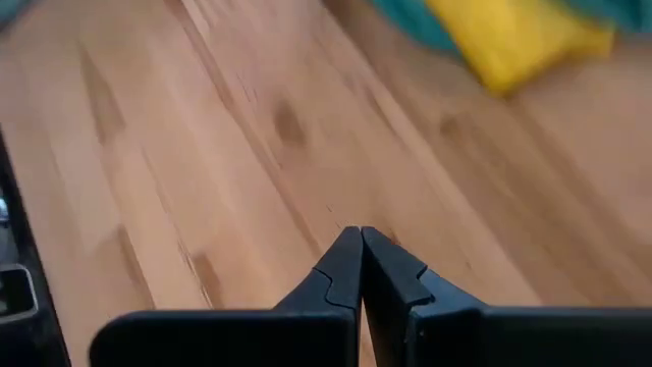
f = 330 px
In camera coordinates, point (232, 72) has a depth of 10 inches.
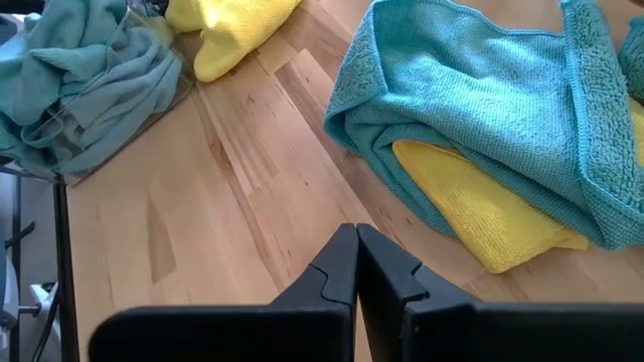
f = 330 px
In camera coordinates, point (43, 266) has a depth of 67 inches.
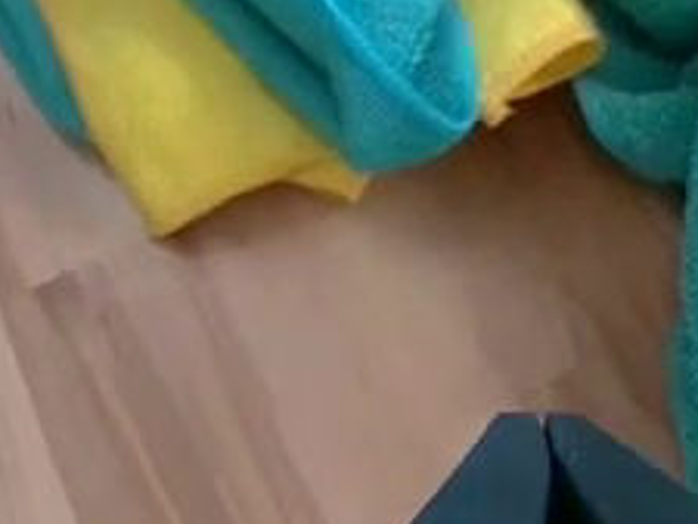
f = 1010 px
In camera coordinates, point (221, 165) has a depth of 10 inches.
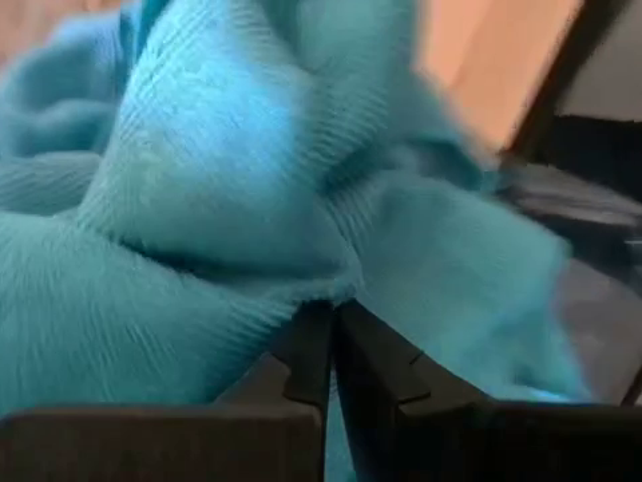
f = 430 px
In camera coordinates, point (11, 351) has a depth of 3 inches.
